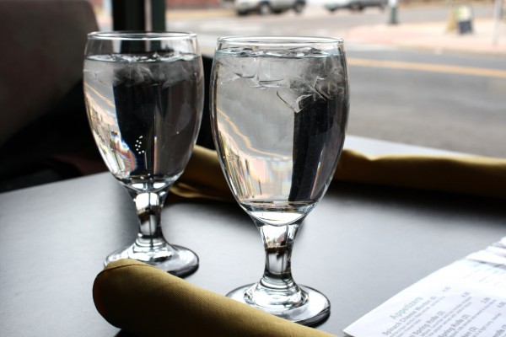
The glass foot base at (296, 313) length? Answer in a sentence.
Answer:
The span of the glass foot base at (296, 313) along its longest direction is 0.064 m.
Next: overall length of the glass rim at (278, 40). Answer in a sentence.
Answer:
The object referred to as the glass rim at (278, 40) is roughly 0.073 m long.
Give the true size of the clear glass goblet at (278, 150) along its longest axis. Answer in a sentence.
Answer:
Along its longest axis, the clear glass goblet at (278, 150) measures 0.165 m.
how long the glass stem at (279, 267) is? Answer in a sentence.
Answer:
Based on the photo, the length of the glass stem at (279, 267) is estimated at 0.050 m.
